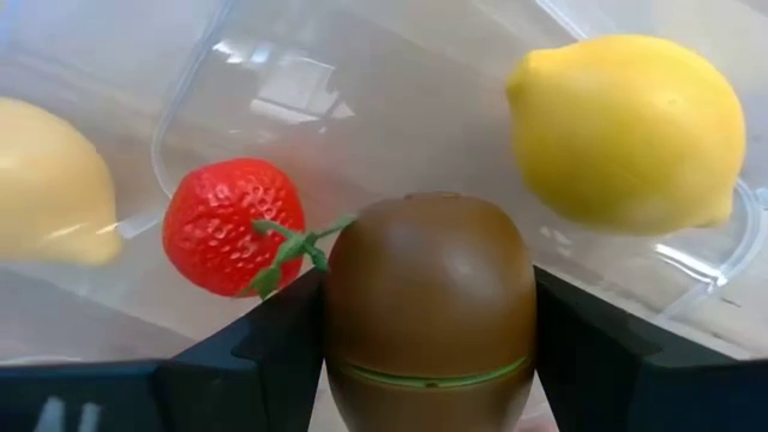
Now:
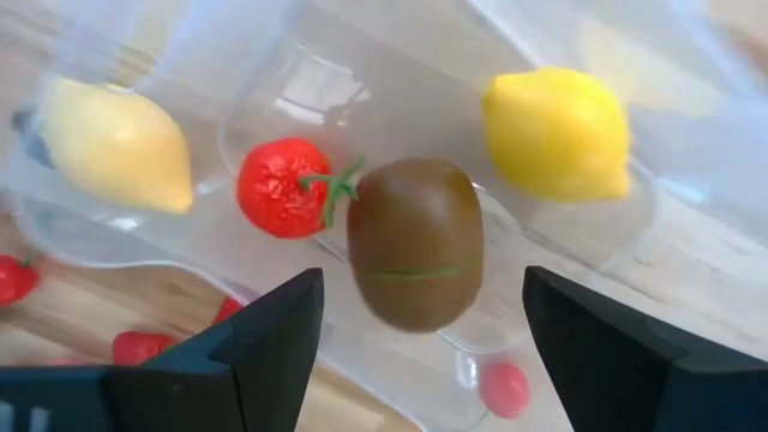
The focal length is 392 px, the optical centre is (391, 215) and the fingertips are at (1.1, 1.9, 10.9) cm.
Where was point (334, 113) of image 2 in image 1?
[306, 120]
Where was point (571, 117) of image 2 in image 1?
[650, 106]
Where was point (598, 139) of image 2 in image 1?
[695, 141]
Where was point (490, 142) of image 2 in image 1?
[521, 150]
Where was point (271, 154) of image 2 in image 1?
[214, 183]
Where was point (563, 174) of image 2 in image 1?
[633, 193]
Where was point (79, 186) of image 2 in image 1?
out of view
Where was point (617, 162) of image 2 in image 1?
[724, 172]
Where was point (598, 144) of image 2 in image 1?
[695, 148]
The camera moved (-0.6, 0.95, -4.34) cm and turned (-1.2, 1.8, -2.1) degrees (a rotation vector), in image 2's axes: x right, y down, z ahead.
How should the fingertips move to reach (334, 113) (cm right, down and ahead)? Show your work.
In image 1: (306, 120)
Lens distortion: small
Corrected for the turn = (306, 120) rotated by (1.2, -1.8, 2.1) degrees = (296, 107)
Shift in x = 296 - 334 = -38 px
Pixels from centre = 296 - 391 = -95 px
Depth = (focal length * move right - pixels from centre * move ahead) / shift = (392 * (-0.6) - (-95) * (-4.34)) / (-38) = (-235.2 - 412.3) / (-38) = -647.5 / (-38) = 17.0 cm
Right of the camera = (x - centre x) * depth / focal length = (334 - 391) * 17.0 / 392 = -2.5 cm
Down from the camera = (y - centre y) * depth / focal length = (113 - 215) * 17.0 / 392 = -4.4 cm
Offset = (right, down, depth) - fingertips = (-2.5, -4.4, 17.0) - (1.1, 1.9, 10.9) = (-3.6, -6.3, 6.1) cm
If I closed now, would that point be between the fingertips? no
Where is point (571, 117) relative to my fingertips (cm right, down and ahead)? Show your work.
In image 1: (650, 106)
Lens distortion: small
Corrected for the turn = (650, 106) rotated by (1.2, -1.8, 2.1) degrees = (638, 109)
Shift in x = 638 - 571 = 67 px
Pixels from centre = 638 - 391 = 247 px
Depth = (focal length * move right - pixels from centre * move ahead) / shift = (392 * (-0.6) - 247 * (-4.34)) / 67 = (-235.2 - (-1071.98)) / 67 = 836.78 / 67 = 12.5 cm
Right of the camera = (x - centre x) * depth / focal length = (571 - 391) * 12.5 / 392 = 5.7 cm
Down from the camera = (y - centre y) * depth / focal length = (117 - 215) * 12.5 / 392 = -3.1 cm
Offset = (right, down, depth) - fingertips = (5.7, -3.1, 12.5) - (1.1, 1.9, 10.9) = (4.6, -5.0, 1.6) cm
If I closed now, would that point be between the fingertips? no
